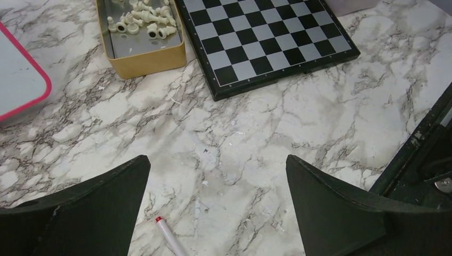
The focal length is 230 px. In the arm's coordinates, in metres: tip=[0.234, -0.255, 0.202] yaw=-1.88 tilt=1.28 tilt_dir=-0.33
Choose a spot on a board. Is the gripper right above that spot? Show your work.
Board: at (263, 40)
Spot straight below the gripper: (212, 197)
Gap right in the image: about 0.081 m
Gap up in the image: about 0.262 m
Image right, in the arm's axes = (cos(yaw), sin(yaw)) = (cos(-1.88), sin(-1.88)) = (-0.304, -0.953)
Image up, in the arm's axes = (-sin(yaw), cos(yaw)) = (0.953, -0.304)
Move = gap right * image right + gap up * image up = 0.081 * (-0.304, -0.953) + 0.262 * (0.953, -0.304) = (0.225, -0.157) m
New position = tip + move = (0.234, -0.255) + (0.225, -0.157) = (0.459, -0.412) m
Distance to move = sqrt(0.225^2 + (-0.157)^2) = 0.274 m
Lined up (within 0.02 m)? 0.274 >= 0.02, so no
